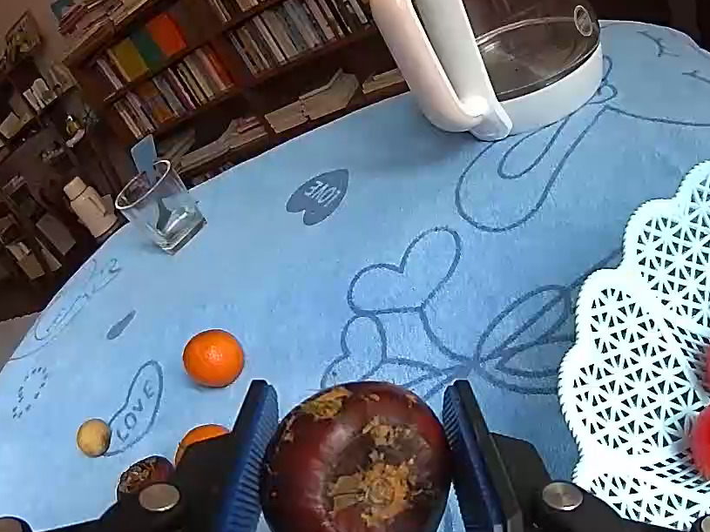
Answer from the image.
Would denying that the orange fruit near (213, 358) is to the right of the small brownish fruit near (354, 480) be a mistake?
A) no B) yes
A
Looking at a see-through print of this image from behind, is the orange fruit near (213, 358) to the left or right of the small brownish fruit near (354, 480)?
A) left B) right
B
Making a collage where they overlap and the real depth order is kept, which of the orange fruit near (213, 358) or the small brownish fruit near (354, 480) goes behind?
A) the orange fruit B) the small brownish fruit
A
